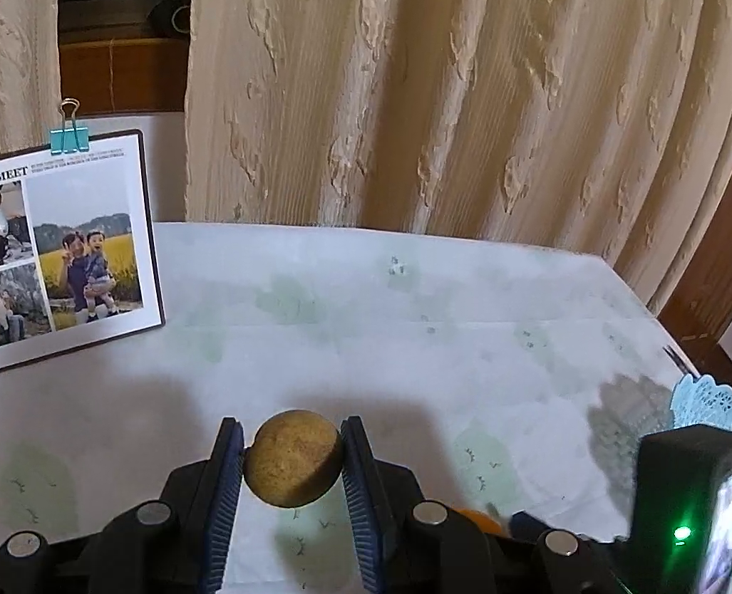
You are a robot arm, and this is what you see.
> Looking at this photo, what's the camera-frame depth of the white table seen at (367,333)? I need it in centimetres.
34.4
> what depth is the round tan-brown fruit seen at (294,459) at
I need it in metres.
0.105
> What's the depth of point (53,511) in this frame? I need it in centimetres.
16.7
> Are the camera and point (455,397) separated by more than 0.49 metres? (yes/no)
No.
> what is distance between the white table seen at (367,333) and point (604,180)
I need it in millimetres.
708
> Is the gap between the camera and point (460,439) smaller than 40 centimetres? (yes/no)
Yes.
